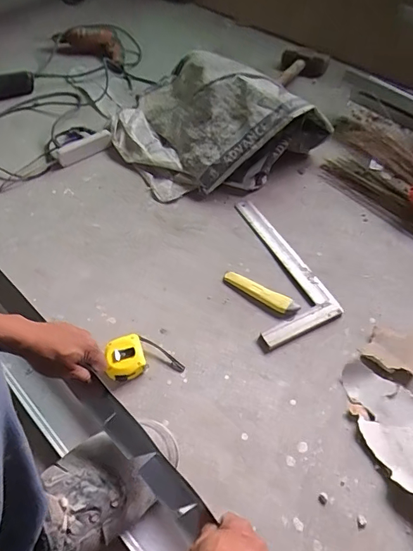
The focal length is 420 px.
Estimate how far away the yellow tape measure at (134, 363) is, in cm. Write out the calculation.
Edges: (107, 376), (182, 364)
True span parallel to the image plane ~ 12.9 cm
Span in the image = sqrt((182 - 107)**2 + (376 - 364)**2) = 76 px
Distance from the camera = focal length * true span / span in the image = 420 * 12.9 / 76 = 71.3 cm
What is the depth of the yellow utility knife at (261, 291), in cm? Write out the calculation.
Edges: (223, 277), (297, 311)
True span parallel to the image plane ~ 15.4 cm
Span in the image = sqrt((297 - 223)**2 + (311 - 277)**2) = 81 px
Distance from the camera = focal length * true span / span in the image = 420 * 15.4 / 81 = 79.9 cm
